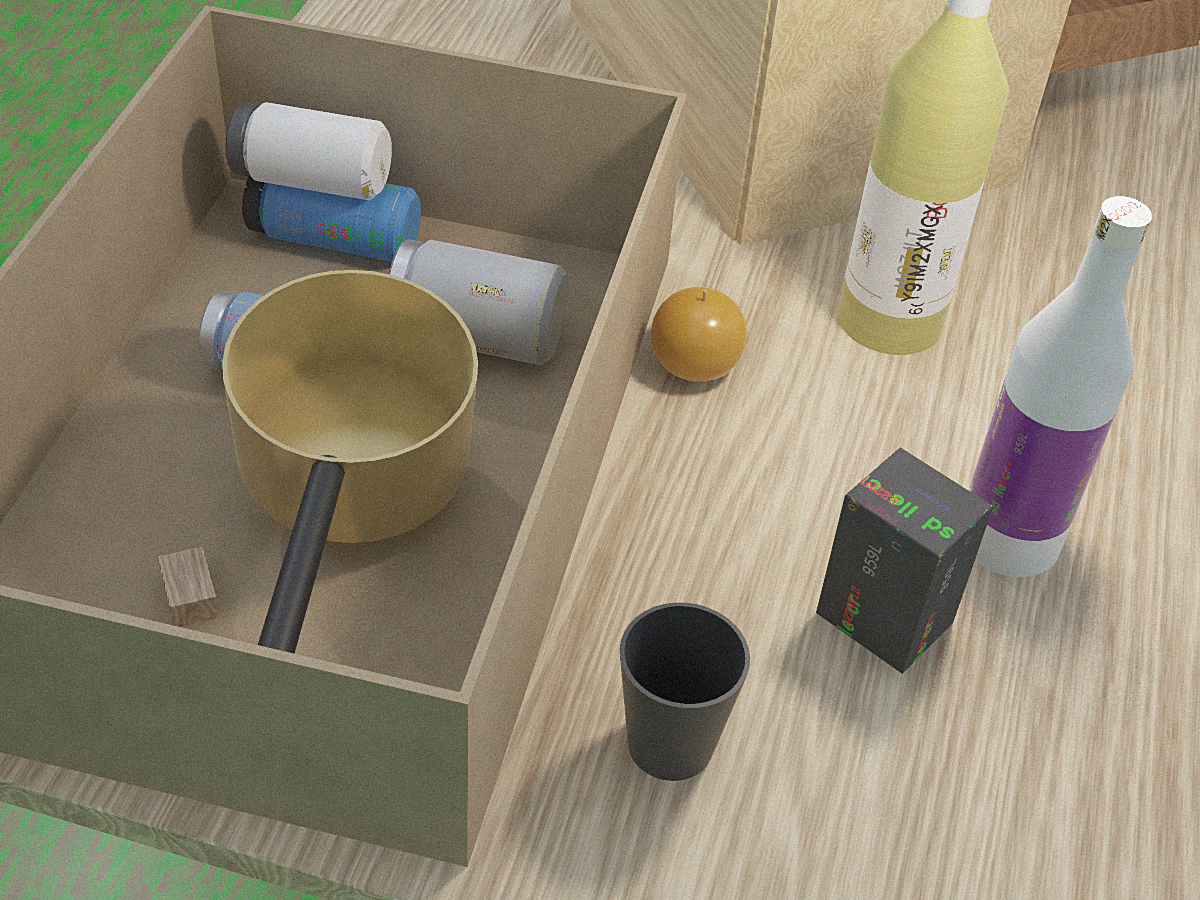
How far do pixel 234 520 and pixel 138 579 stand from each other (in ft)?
0.27

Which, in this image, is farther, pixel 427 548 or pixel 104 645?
pixel 427 548

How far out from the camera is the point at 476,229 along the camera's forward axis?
1419mm

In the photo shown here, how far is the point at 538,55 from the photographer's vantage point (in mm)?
1618

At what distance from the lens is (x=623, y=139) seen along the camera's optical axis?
4.338 feet

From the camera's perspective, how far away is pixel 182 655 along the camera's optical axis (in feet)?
2.97

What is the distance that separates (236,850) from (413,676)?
0.16 meters

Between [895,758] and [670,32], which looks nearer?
[895,758]

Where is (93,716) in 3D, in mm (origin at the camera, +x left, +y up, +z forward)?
(301, -158, 975)

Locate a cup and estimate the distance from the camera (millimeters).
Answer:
(683, 672), 1059 millimeters

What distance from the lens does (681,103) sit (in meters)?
1.28

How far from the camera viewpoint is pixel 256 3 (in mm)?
3312

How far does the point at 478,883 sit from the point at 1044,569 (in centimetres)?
47.4

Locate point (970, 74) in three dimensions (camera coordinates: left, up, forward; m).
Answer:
(-0.263, 0.267, 1.167)

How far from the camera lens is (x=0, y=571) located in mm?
1129

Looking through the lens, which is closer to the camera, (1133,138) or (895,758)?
(895,758)

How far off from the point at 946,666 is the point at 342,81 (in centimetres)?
67.4

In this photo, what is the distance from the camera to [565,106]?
51.69 inches
